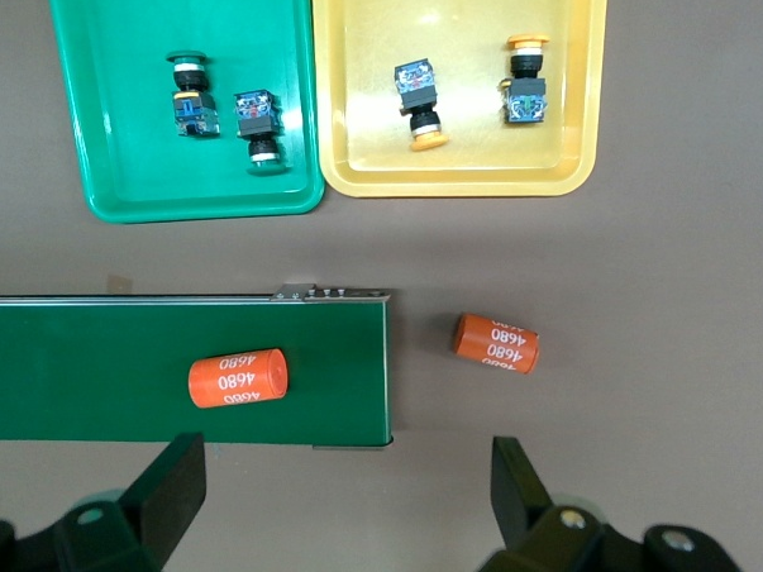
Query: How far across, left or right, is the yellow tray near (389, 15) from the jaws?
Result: Right by 2 cm.
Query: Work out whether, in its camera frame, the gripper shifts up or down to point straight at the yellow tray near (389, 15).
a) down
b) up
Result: b
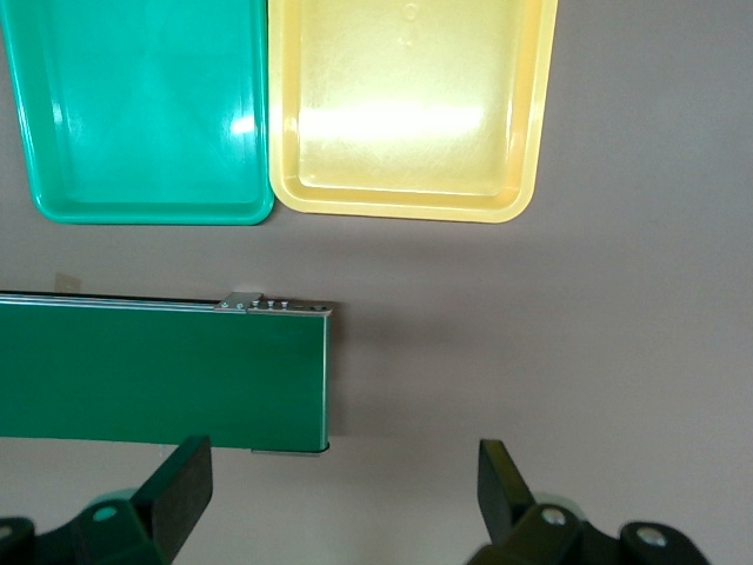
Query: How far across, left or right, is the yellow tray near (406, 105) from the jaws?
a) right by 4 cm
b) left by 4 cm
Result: a
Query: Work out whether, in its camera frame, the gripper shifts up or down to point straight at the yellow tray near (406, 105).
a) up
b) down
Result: a
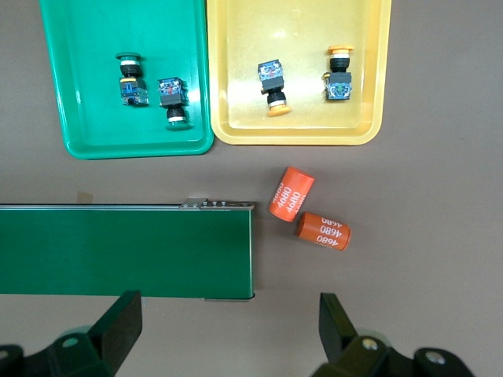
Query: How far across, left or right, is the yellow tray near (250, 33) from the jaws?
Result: Right by 1 cm.
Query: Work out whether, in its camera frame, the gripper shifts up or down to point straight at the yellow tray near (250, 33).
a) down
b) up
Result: b
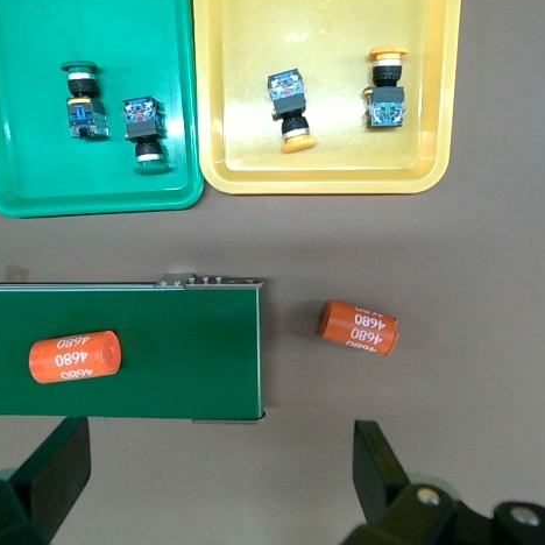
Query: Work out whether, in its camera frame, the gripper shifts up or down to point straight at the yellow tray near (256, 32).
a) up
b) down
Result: a
